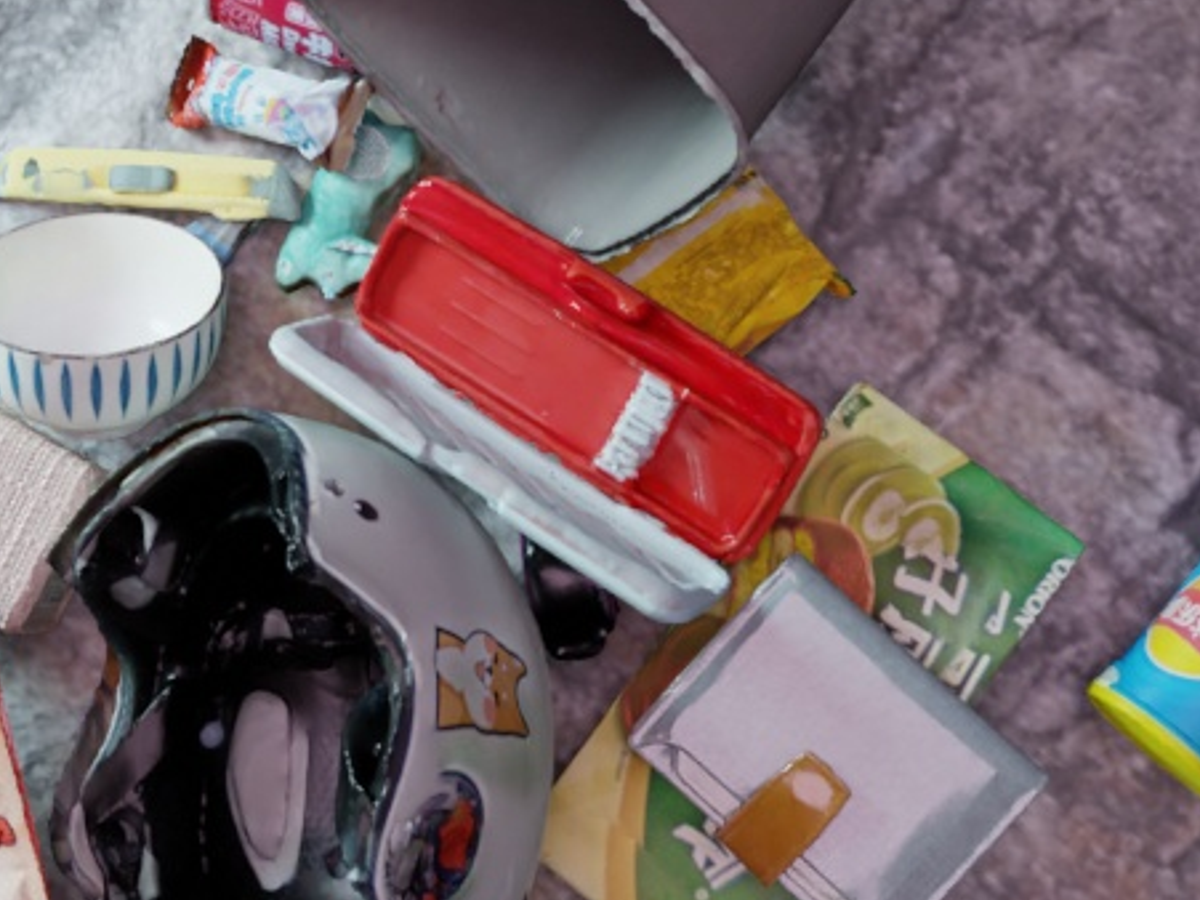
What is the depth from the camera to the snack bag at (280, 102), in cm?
109.3
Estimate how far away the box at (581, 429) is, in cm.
96.8
